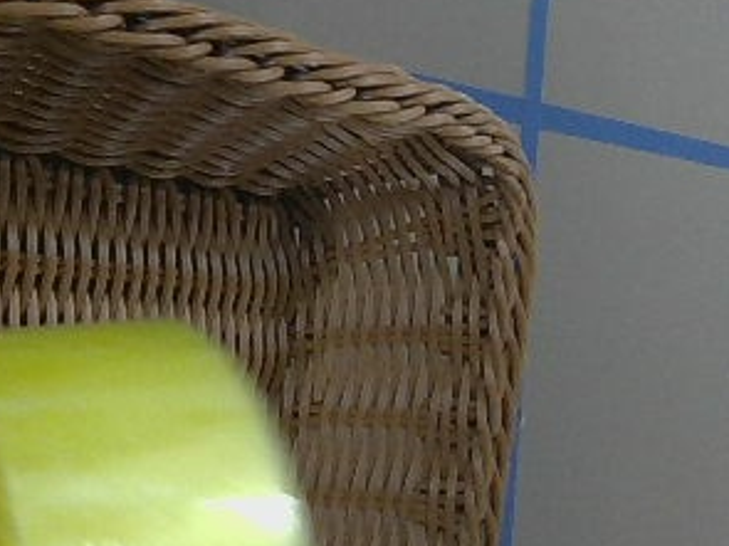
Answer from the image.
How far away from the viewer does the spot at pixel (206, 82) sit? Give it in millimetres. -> Roughly 262 mm.
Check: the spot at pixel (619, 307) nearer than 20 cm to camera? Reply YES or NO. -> NO.
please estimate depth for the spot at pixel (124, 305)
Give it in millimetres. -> Roughly 304 mm.
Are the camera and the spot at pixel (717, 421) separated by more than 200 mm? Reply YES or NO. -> YES.
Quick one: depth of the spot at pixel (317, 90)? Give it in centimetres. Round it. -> Roughly 28 cm.
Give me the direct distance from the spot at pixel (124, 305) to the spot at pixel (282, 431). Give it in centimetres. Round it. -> Roughly 7 cm.
